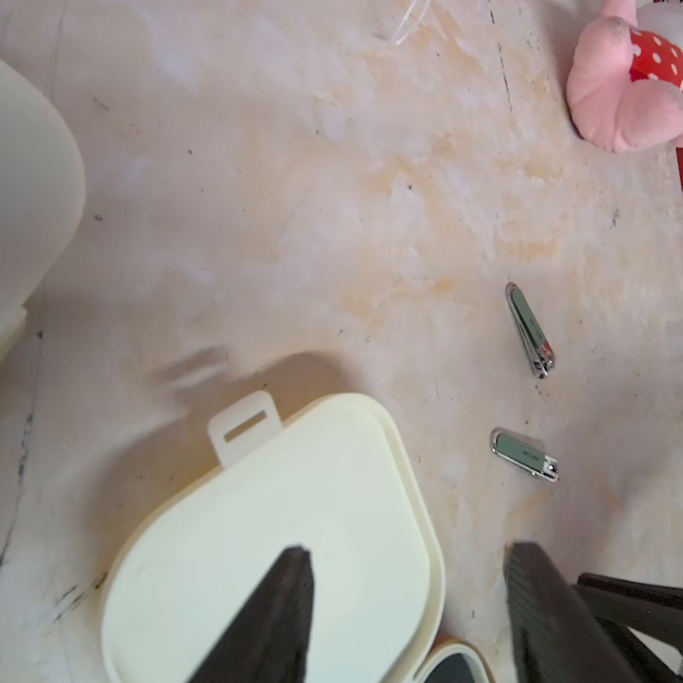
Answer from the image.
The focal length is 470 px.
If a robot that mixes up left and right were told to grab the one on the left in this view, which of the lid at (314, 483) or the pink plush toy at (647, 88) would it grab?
The pink plush toy.
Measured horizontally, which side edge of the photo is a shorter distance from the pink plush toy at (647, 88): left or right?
Right.
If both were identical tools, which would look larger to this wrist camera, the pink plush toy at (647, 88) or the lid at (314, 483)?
The lid.
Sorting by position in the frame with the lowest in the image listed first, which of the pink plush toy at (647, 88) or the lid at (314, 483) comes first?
The lid.
